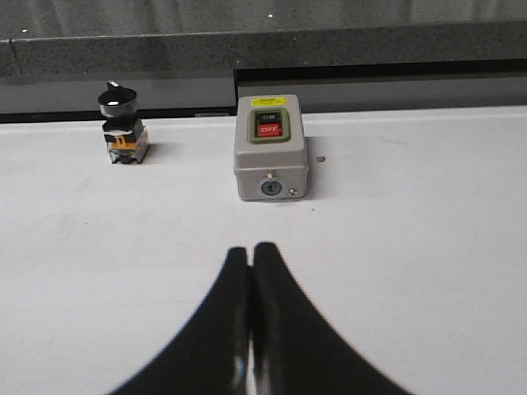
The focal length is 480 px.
<question>How far should the jaws open to grab the grey control box?</question>
<answer>approximately 55 mm</answer>
